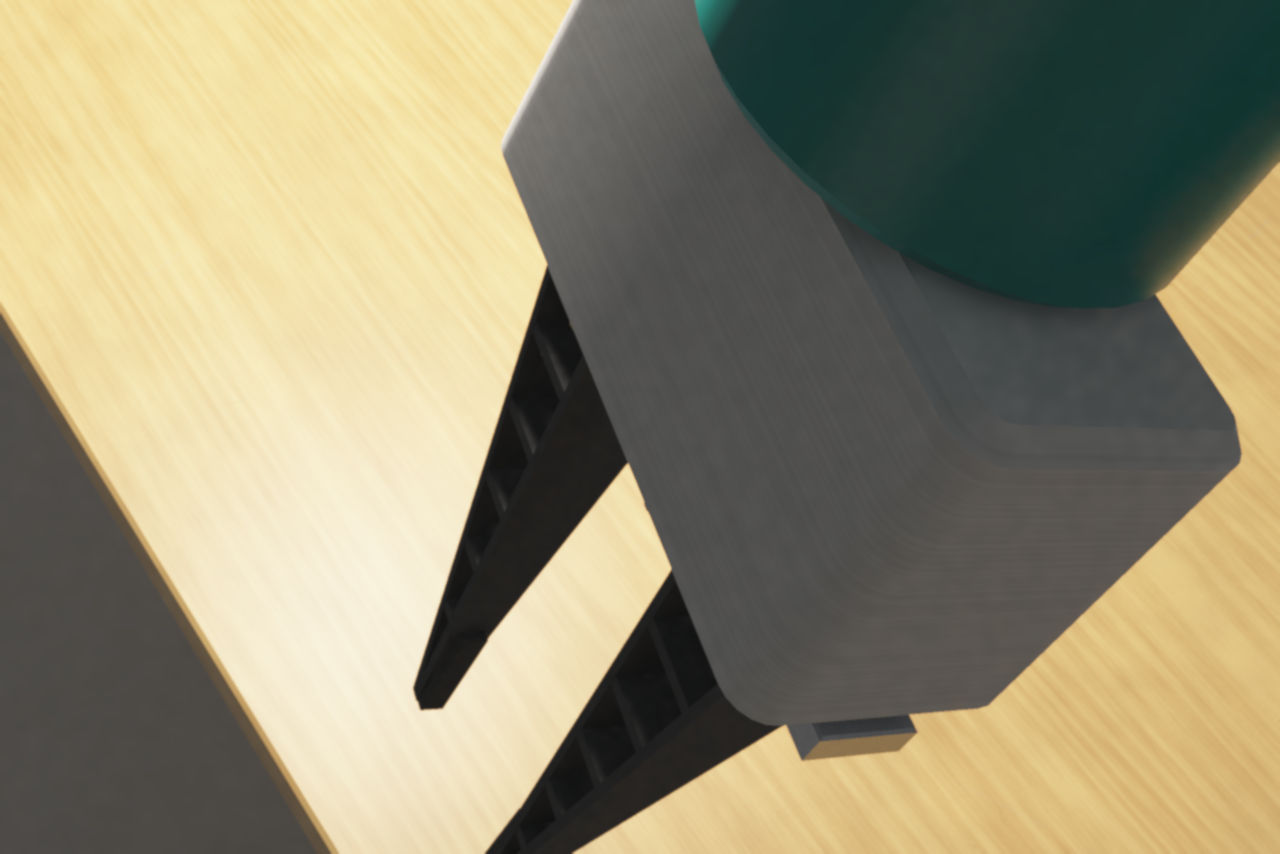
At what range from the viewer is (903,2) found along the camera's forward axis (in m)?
0.19

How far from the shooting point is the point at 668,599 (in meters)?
0.26

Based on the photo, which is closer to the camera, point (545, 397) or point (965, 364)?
point (965, 364)

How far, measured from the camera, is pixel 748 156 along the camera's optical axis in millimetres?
224

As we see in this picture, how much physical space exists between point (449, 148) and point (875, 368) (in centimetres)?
65.2

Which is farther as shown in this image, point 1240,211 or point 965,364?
point 1240,211

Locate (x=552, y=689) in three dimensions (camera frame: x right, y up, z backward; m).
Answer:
(-0.033, -0.100, -0.680)

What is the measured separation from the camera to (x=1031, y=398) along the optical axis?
197 millimetres

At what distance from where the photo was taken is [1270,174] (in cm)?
88.8

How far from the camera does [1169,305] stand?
0.83 metres

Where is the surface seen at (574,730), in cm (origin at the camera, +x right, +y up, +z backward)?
(-1.1, -4.9, -29.0)

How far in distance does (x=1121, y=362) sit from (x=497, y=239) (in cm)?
61.1

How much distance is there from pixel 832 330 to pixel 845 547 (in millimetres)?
25

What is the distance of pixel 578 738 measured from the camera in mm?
289

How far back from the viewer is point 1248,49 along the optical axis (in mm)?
181

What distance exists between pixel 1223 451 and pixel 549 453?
4.76 inches

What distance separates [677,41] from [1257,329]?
653 millimetres

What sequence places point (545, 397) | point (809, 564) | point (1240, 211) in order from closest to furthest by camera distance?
1. point (809, 564)
2. point (545, 397)
3. point (1240, 211)

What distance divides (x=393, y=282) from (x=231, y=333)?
74 mm

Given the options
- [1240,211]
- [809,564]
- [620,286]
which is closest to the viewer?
[809,564]

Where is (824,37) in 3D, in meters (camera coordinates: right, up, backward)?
(0.020, 0.042, -0.194)

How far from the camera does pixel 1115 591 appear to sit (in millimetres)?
736
